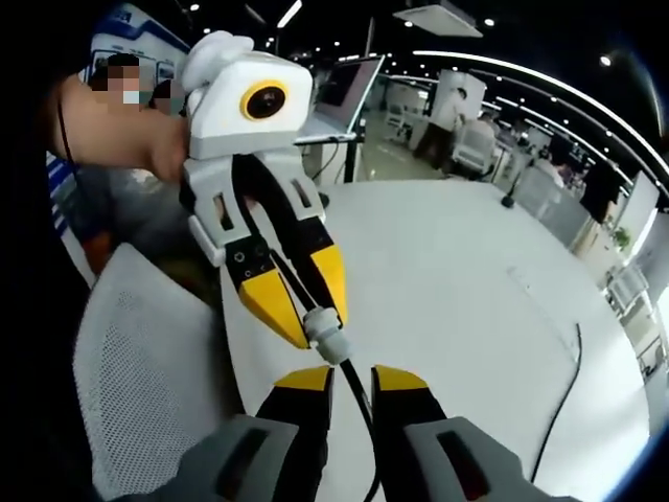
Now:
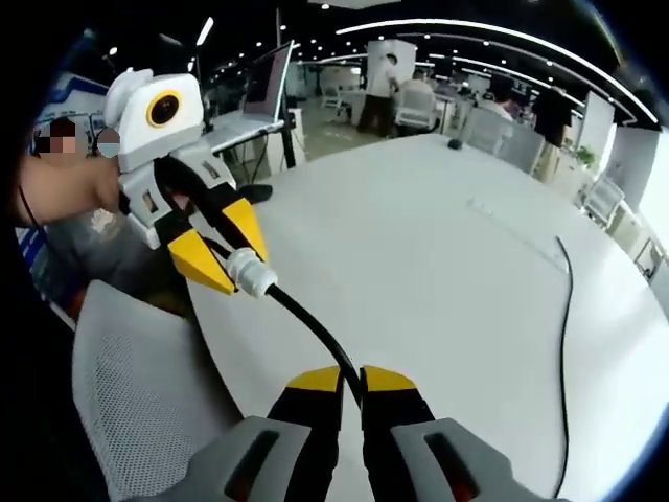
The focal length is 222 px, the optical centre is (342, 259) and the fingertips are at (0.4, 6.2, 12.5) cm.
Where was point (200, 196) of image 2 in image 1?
[284, 223]
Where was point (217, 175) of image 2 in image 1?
[309, 203]
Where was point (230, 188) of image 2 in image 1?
[320, 225]
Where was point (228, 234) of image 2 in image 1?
[310, 284]
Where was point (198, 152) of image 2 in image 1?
[287, 162]
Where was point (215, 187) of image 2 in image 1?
[305, 220]
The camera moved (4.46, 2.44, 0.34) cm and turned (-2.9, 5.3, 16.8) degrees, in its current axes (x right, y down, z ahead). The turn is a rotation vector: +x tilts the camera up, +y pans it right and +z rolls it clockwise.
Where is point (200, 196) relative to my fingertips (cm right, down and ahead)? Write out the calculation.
Same point in image 1: (284, 223)
Lens distortion: too large to triangulate
Depth ≈ 13.2 cm
Right of the camera ≈ -10.4 cm
Down from the camera ≈ -4.6 cm
Offset = (right, down, depth) − fingertips = (-10.4, -4.6, 13.2) − (0.4, 6.2, 12.5) = (-10.8, -10.8, 0.7) cm
Between the fingers? no
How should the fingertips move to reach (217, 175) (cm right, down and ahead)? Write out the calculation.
Same point in image 1: (309, 203)
Lens distortion: too large to triangulate
Depth ≈ 13.8 cm
Right of the camera ≈ -9.3 cm
Down from the camera ≈ -6.3 cm
Offset = (right, down, depth) − fingertips = (-9.3, -6.3, 13.8) − (0.4, 6.2, 12.5) = (-9.7, -12.5, 1.3) cm
Between the fingers? no
